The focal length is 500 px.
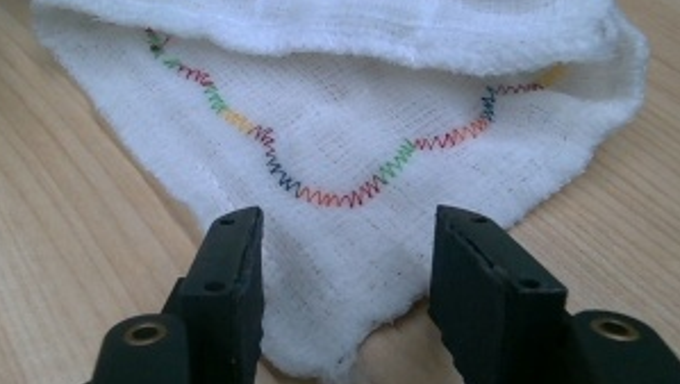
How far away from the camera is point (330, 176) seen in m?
0.13

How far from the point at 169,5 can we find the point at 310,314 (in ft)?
0.33

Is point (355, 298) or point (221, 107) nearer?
point (355, 298)

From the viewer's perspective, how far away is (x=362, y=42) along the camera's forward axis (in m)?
0.14

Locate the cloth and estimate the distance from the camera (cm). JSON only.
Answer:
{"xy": [337, 167], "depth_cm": 12.7}

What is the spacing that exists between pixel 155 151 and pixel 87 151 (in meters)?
0.02

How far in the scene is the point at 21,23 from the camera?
153mm

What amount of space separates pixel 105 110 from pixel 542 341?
0.400ft

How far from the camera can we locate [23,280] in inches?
4.31

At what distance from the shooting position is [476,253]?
7.8cm

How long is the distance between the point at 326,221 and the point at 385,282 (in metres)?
0.02

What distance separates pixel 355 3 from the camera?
142mm

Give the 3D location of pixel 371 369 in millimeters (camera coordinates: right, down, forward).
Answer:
(7, 38, 105)

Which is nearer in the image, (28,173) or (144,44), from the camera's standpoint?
(28,173)

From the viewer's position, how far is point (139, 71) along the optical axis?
0.14 meters

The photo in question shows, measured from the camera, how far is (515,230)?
0.12 m

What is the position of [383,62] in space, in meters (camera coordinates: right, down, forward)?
(0.012, -0.036, 0.140)

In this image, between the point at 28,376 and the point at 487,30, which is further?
the point at 487,30
